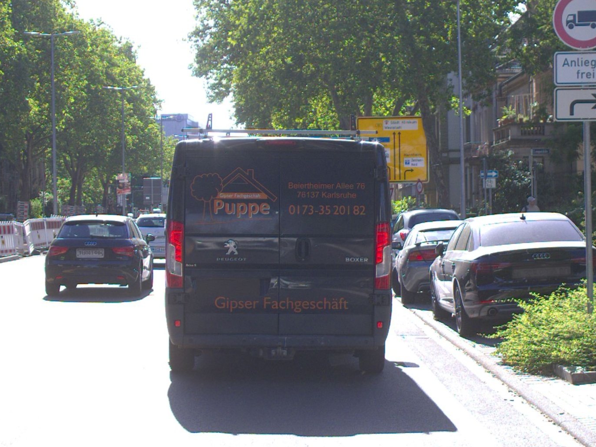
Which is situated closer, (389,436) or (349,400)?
(389,436)

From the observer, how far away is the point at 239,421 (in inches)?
433

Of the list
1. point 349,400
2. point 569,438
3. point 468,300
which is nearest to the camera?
point 569,438

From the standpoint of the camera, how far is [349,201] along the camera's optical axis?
12869mm

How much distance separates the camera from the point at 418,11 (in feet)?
183

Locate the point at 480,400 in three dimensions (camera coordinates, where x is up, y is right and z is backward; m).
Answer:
(-1.44, 1.49, -12.20)

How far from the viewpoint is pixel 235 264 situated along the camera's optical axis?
1283 centimetres

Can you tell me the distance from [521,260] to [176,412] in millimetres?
6720

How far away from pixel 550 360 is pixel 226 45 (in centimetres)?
6003

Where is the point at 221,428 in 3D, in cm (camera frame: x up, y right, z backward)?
(-145, -54, -1067)

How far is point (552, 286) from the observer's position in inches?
676

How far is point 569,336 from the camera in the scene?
45.8 feet

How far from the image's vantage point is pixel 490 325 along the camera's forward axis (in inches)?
701

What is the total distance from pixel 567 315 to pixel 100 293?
13.4m

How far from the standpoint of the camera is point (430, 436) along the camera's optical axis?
404 inches

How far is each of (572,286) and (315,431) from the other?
7.44 meters

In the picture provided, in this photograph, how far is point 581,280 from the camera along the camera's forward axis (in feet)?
56.5

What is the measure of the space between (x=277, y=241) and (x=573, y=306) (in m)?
4.04

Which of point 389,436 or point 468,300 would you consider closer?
point 389,436

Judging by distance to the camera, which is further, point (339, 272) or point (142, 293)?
point (142, 293)

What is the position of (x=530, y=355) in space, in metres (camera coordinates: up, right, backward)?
(-1.22, 2.16, -13.91)

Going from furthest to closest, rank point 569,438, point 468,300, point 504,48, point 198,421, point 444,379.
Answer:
point 504,48 > point 468,300 > point 444,379 > point 198,421 > point 569,438

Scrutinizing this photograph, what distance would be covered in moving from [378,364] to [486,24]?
38202 mm
